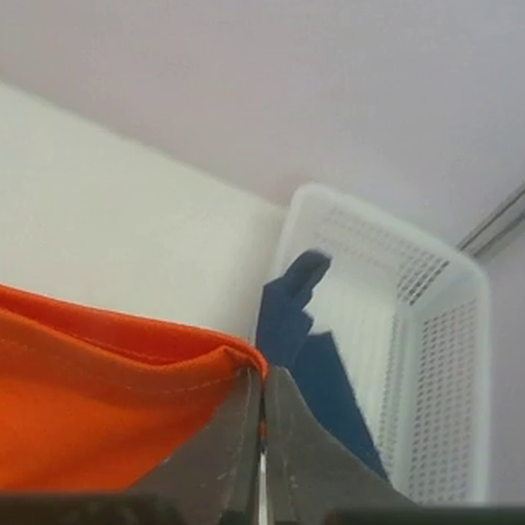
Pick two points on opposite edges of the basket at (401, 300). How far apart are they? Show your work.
Actual span: about 37.7 cm
Opposite edges: (331, 189), (488, 468)
Span in the image = sqrt((488 - 331)^2 + (468 - 189)^2) = 320 px
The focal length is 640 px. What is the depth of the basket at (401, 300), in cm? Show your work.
Distance = focal length * actual span / span in the image = 640 * 37.7 / 320 = 75.4 cm
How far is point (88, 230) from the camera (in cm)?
72.5
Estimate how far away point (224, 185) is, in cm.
82.2
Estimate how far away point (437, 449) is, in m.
0.699
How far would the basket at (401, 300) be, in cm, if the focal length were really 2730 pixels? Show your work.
Distance = focal length * actual span / span in the image = 2730 * 37.7 / 320 = 321.6 cm
